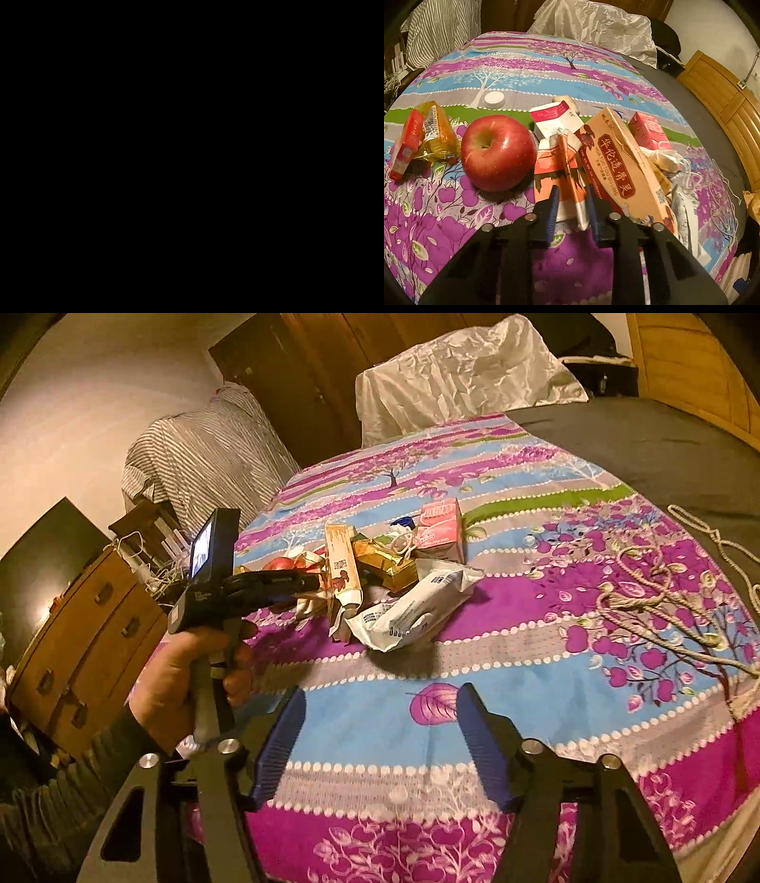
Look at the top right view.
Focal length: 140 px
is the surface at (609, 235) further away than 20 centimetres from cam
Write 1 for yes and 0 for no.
0
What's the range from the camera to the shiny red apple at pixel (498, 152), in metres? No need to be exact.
0.10
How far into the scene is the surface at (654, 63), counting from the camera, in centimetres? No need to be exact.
104
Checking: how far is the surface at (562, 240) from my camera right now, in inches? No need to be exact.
5
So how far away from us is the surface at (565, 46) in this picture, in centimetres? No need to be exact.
57
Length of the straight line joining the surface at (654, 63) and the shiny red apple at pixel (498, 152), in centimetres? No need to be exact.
156
